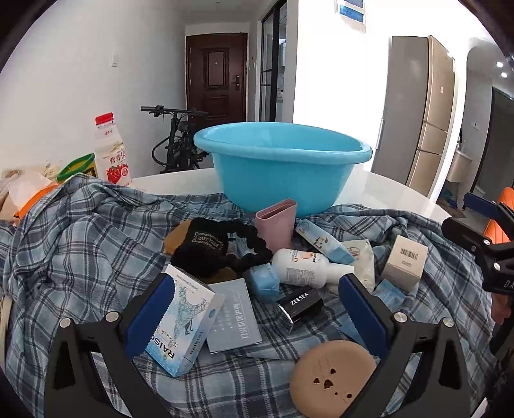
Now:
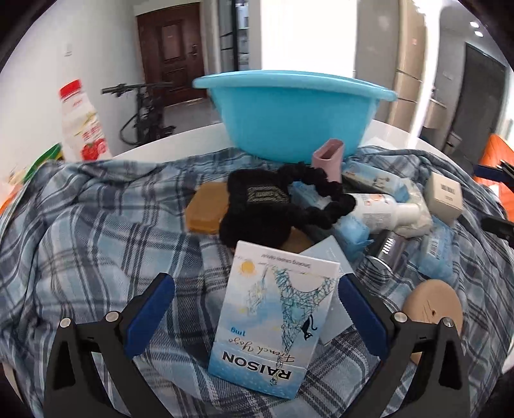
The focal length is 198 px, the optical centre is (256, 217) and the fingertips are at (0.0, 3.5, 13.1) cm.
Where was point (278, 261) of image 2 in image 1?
[182, 281]
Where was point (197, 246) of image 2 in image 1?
[162, 263]
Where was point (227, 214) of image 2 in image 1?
[178, 246]
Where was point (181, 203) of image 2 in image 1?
[168, 231]
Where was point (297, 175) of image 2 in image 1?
[233, 228]
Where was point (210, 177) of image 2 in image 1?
[193, 216]
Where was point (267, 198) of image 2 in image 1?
[203, 242]
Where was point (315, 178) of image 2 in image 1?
[248, 233]
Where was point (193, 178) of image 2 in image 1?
[180, 215]
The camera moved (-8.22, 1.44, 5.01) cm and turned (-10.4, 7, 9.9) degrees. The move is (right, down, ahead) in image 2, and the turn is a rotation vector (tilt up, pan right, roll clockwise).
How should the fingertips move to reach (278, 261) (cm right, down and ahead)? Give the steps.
Match in image 1: (182, 281)
Lens distortion: small
Corrected for the turn = (182, 281) rotated by (10.4, -7, -9.9) degrees = (167, 259)
Parallax in x = 167 - 278 = -111 px
Pixels from centre = 167 - 256 = -89 px
Depth = (focal length * move right - pixels from centre * move ahead) / parallax = (198 * (-8.22) - (-89) * 5.01) / (-111) = (-1627.56 - (-445.89)) / (-111) = -1181.67 / (-111) = 10.6 cm
Right of the camera = (x - centre x) * depth / focal length = (278 - 256) * 10.6 / 198 = 1.2 cm
Down from the camera = (y - centre y) * depth / focal length = (261 - 217) * 10.6 / 198 = 2.4 cm
From the fingertips = (right, down, depth) - fingertips = (1.2, 2.4, 10.6) - (0.0, 3.5, 13.1) = (1.2, -1.1, -2.5) cm
Between the fingers? maybe
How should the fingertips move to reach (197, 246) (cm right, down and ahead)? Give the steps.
Match in image 1: (162, 263)
Lens distortion: too large to triangulate
Depth by eye ~ 16.1 cm
Right of the camera ~ -5.0 cm
Down from the camera ~ 2.5 cm
From the fingertips = (right, down, depth) - fingertips = (-5.0, 2.5, 16.1) - (0.0, 3.5, 13.1) = (-5.0, -1.0, 3.0) cm
Between the fingers? no
